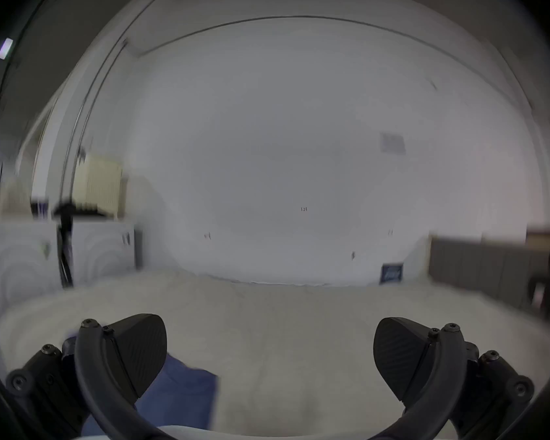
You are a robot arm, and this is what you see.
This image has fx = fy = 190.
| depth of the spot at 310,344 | 46cm |
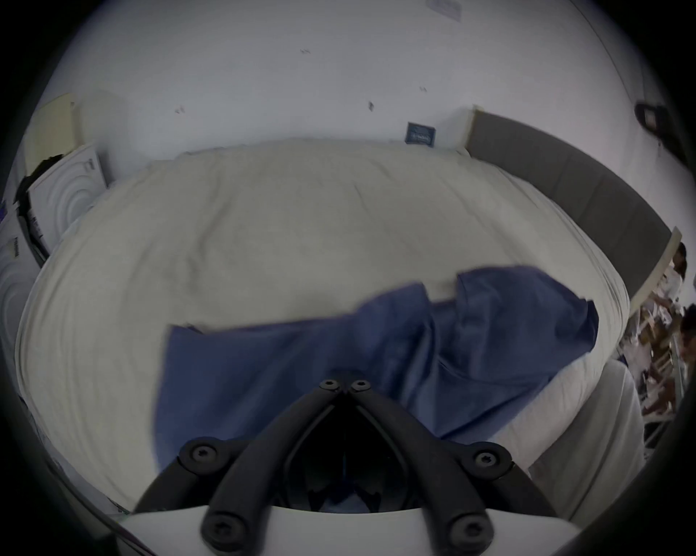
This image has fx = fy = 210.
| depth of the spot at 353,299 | 20cm |
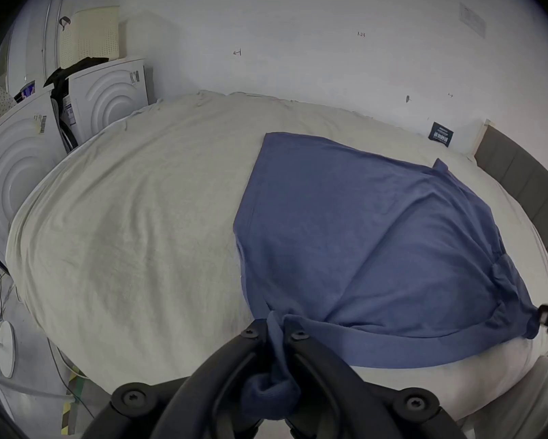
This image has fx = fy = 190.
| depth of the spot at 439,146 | 77cm |
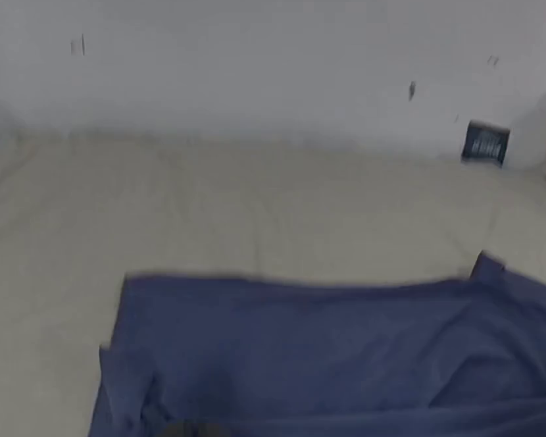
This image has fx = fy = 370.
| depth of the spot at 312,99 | 107cm |
